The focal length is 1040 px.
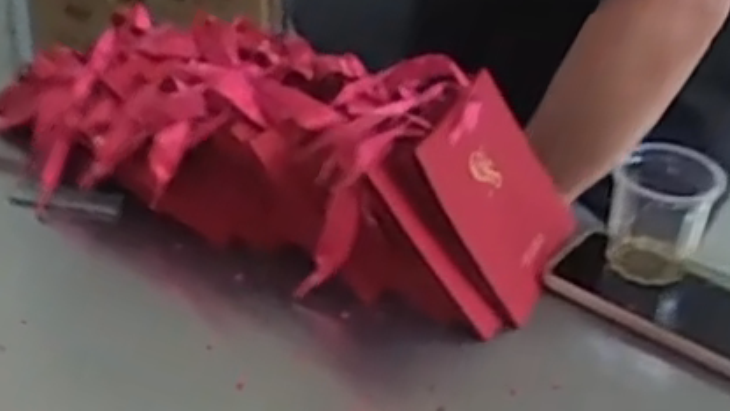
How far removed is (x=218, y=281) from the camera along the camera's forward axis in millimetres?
752

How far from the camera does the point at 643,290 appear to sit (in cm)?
73.3

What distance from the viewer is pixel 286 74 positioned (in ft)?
2.64

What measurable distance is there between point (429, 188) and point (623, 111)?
0.41 metres

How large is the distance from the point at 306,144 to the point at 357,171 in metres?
0.08

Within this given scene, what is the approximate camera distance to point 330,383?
2.215ft

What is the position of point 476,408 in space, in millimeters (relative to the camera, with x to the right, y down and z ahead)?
(68, 124, 641)

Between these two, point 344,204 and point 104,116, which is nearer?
point 344,204

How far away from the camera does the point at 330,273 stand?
2.318 feet

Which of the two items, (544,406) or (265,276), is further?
(265,276)

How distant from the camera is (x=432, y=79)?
2.537ft

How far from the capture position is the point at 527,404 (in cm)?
64.5

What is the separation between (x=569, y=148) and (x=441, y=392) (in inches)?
17.95

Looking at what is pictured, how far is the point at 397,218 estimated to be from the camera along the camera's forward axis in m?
0.68

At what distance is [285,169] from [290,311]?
10.0 cm

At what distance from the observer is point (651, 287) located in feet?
2.42

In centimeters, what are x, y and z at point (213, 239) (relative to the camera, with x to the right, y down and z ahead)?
(-11.3, 2.6, 77.4)

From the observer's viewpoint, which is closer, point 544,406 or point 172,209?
point 544,406

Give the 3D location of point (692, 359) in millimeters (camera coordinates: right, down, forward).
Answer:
(211, 99, 679)

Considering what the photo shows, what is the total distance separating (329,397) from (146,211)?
0.725ft

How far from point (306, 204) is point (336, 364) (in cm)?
11.2
